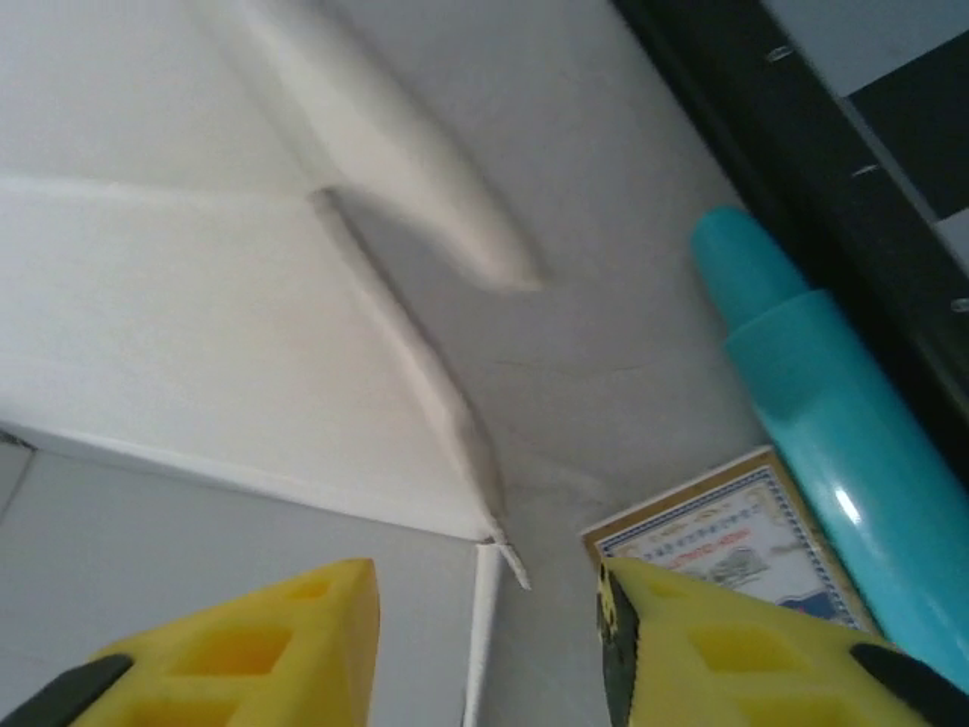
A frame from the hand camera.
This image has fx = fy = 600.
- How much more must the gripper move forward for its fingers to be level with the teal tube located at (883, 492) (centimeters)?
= 4.6
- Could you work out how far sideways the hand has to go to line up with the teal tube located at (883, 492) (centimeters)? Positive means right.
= 9.6
